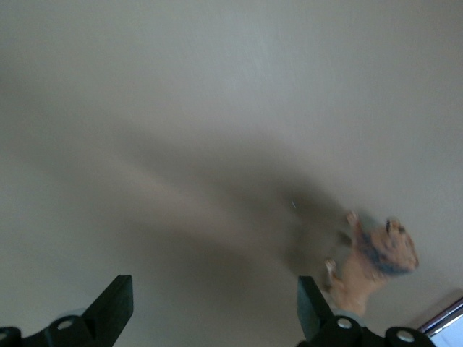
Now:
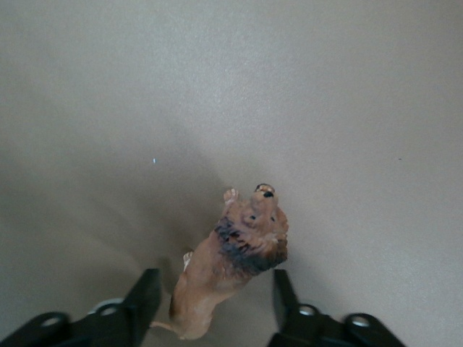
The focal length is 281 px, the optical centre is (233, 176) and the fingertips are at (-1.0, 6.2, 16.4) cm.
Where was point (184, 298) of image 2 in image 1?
[348, 296]
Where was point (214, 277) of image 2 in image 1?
[368, 282]
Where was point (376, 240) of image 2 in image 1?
out of view
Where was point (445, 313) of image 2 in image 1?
out of view
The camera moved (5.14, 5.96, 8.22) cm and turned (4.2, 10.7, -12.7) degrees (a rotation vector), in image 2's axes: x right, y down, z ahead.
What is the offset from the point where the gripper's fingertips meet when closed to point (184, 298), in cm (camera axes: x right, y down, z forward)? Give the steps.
Same point in image 1: (348, 296)
Lens distortion: small
Corrected for the turn = (348, 296) rotated by (-4.2, -10.7, 12.7) degrees = (263, 331)
Parallax in x = 263 − 184 = 79 px
Pixels from centre = 263 − 233 = 30 px
Depth = (focal length × move right − pixels from centre × move ahead) ÷ parallax = (281 × 5.14 − 30 × 8.22) ÷ 79 = (1444.34 − 246.6) ÷ 79 = 1197.74 ÷ 79 = 15.2 cm
Right of the camera = (x − centre x) × depth ÷ focal length = (184 − 233) × 15.2 ÷ 281 = -2.7 cm
Down from the camera = (y − centre y) × depth ÷ focal length = (298 − 176) × 15.2 ÷ 281 = 6.6 cm
From the fingertips = (right, down, depth) − fingertips = (-2.7, 6.6, 15.2) − (-1.0, 6.2, 16.4) = (-1.7, 0.4, -1.2) cm
Between the fingers? yes
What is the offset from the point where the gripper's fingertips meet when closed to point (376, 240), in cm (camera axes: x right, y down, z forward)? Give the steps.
Same point in image 1: out of view, so can't triangulate
Depth ≈ 19.5 cm
Right of the camera = (x − centre x) × depth ÷ focal length = (376 − 233) × 19.5 ÷ 281 = 9.9 cm
Down from the camera = (y − centre y) × depth ÷ focal length = (240 − 176) × 19.5 ÷ 281 = 4.4 cm
From the fingertips = (right, down, depth) − fingertips = (9.9, 4.4, 19.5) − (-1.0, 6.2, 16.4) = (10.9, -1.8, 3.1) cm
Between the fingers? no
